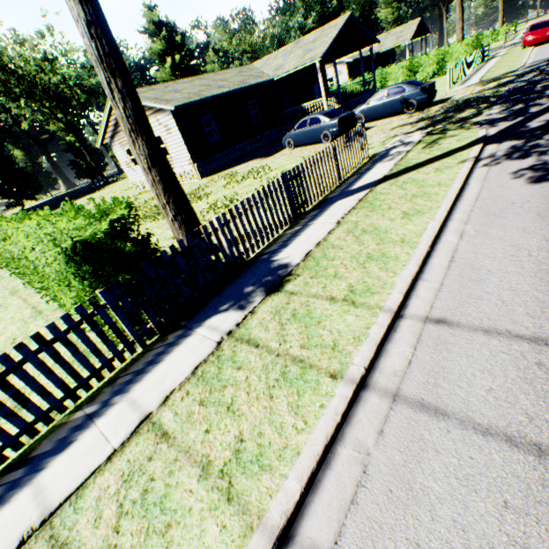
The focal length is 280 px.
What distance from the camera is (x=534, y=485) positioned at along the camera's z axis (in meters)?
2.05

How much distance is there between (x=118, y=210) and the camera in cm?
438

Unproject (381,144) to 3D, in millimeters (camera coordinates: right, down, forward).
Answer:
(4618, -5647, 12295)

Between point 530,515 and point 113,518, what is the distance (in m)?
3.39

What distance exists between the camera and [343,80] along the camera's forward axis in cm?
4029

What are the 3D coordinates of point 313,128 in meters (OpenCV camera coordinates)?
(2.22, -8.40, 16.28)

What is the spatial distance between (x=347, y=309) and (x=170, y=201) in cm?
502

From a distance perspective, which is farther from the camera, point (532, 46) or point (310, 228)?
point (532, 46)

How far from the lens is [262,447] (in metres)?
2.76

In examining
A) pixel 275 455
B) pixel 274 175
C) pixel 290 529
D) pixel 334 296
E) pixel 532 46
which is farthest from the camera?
pixel 532 46

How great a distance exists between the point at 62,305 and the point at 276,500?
6.41 meters

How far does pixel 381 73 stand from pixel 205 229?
114ft

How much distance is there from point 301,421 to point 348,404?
51cm

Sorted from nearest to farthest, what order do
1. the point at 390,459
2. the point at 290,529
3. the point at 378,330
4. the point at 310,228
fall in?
the point at 290,529, the point at 390,459, the point at 378,330, the point at 310,228

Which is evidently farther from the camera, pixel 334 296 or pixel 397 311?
pixel 334 296

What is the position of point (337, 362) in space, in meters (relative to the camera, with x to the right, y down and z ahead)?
(0.74, 1.04, 3.33)

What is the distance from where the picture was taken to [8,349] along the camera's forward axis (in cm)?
658

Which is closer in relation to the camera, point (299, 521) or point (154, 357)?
point (299, 521)

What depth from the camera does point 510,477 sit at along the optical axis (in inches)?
83.6

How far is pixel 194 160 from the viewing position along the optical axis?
63.2ft

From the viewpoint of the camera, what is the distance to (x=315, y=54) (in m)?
20.5

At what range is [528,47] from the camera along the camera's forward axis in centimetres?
2539

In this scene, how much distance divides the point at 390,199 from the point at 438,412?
5312mm
